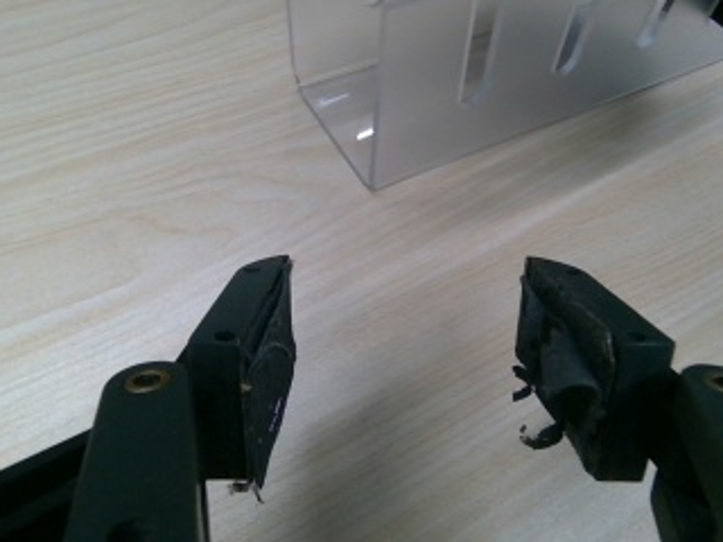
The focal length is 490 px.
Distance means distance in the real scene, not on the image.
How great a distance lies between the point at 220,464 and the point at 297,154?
0.135 metres

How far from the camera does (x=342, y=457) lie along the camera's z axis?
129mm

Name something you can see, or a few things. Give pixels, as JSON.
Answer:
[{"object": "clear stand", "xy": [473, 102]}]

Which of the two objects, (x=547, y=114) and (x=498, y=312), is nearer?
(x=498, y=312)

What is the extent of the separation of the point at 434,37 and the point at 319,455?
0.116 m

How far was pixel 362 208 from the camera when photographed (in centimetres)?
17.5

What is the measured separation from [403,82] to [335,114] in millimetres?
65

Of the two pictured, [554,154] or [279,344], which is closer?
[279,344]

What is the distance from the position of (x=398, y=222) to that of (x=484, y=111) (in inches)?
1.91

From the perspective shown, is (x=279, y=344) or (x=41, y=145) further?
(x=41, y=145)

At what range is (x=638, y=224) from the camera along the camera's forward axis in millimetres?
174

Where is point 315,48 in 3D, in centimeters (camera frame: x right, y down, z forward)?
(-1.8, -8.8, 19.4)

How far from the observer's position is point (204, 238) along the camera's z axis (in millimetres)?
166

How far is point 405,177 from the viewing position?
0.590 feet

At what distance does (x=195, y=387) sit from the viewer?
7.3 cm

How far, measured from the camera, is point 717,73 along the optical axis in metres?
0.221

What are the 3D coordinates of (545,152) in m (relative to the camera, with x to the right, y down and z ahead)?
(0.073, -0.047, 0.192)

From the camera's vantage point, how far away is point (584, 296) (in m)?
0.085
